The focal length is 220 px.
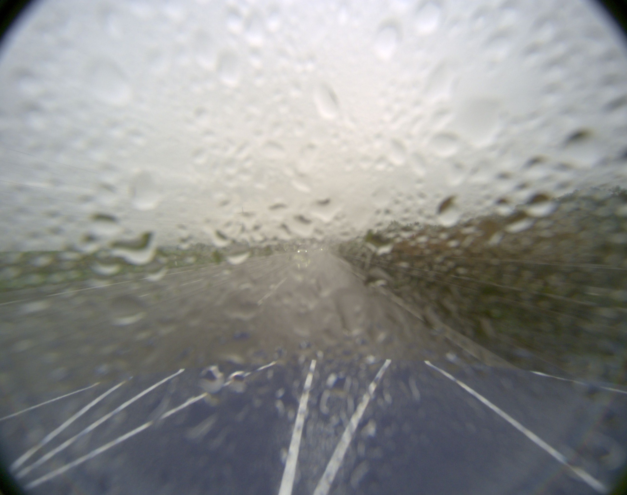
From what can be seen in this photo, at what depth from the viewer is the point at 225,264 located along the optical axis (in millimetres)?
23904

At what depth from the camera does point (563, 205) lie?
2802 centimetres

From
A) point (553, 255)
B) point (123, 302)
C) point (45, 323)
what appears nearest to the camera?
point (553, 255)

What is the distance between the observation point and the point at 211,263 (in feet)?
91.8

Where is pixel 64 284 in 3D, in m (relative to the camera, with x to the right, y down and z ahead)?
(-13.67, 1.89, 12.03)

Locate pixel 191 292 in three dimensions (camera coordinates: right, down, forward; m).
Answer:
(-4.94, 1.70, 8.80)

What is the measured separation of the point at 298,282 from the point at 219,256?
31.1 metres

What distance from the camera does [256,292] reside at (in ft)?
27.5

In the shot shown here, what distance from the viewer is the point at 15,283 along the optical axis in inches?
451

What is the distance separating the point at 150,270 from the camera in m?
18.5

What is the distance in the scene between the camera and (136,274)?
16.3 metres

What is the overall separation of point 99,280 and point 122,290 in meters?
6.58

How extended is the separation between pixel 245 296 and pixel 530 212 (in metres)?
41.5

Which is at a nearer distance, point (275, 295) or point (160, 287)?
point (275, 295)

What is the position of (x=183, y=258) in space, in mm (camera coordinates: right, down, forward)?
(-16526, 1127, 27819)

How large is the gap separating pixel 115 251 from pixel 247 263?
40.9ft

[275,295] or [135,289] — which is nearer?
[275,295]

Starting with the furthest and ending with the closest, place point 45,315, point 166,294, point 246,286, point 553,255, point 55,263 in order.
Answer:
point 55,263, point 246,286, point 166,294, point 45,315, point 553,255

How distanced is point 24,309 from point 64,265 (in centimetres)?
1184

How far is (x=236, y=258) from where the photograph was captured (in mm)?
36811

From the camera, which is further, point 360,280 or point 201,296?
point 360,280

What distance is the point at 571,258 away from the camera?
336 centimetres

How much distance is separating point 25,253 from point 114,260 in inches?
182
